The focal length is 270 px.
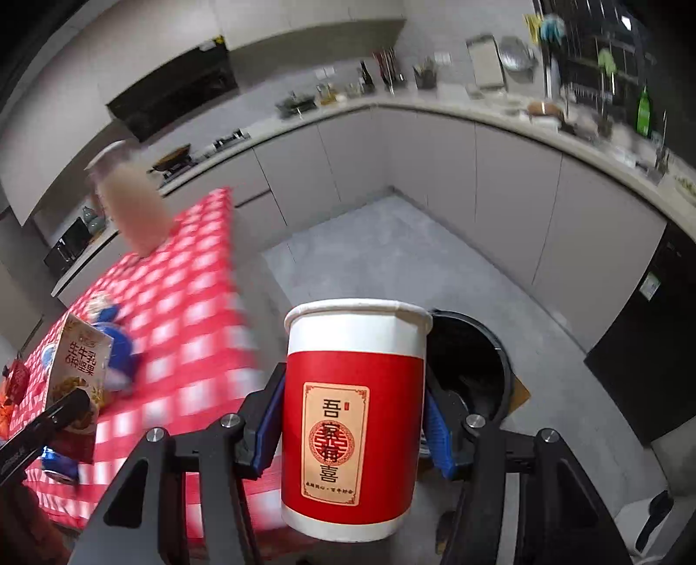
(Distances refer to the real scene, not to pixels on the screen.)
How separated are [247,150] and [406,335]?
69.01 inches

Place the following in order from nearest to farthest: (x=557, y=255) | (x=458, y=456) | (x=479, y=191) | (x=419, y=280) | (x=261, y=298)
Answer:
1. (x=458, y=456)
2. (x=261, y=298)
3. (x=557, y=255)
4. (x=479, y=191)
5. (x=419, y=280)

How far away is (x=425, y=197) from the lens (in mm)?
1632

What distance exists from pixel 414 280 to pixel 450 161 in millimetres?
682

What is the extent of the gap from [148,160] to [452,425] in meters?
2.46

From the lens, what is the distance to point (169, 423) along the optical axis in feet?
0.62

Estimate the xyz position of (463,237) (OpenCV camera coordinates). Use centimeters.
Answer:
(67.9, -37.3, 148.8)

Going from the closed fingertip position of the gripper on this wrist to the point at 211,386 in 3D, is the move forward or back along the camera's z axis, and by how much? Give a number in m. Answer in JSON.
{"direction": "forward", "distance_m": 0.079}

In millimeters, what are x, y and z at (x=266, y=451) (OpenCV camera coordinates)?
(-27, 49, 73)

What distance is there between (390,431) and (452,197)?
5.056ft

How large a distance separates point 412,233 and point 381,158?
2.167 ft

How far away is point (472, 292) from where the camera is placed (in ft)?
4.17

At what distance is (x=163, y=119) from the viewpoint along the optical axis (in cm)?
129.8

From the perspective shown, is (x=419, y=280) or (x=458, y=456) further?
(x=419, y=280)

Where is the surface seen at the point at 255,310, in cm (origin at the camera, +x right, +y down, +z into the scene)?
(-13.5, 1.5, 36.2)

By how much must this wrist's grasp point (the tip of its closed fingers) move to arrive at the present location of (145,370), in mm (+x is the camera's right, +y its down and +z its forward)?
(-243, 47, 111)

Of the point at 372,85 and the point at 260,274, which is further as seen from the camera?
the point at 372,85

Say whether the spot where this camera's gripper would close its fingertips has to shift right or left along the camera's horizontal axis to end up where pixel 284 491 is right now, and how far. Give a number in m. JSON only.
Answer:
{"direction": "left", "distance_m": 0.026}

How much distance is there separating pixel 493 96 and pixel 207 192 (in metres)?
1.85

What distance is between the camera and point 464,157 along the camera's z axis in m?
1.08

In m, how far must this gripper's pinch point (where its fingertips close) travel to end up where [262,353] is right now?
0.18

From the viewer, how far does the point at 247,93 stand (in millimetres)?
1500

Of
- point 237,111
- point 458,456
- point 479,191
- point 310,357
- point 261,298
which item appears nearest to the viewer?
point 458,456

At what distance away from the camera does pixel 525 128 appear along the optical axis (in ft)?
2.17

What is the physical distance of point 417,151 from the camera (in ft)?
4.61

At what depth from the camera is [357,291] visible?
4.801ft

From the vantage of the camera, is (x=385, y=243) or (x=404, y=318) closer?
(x=404, y=318)
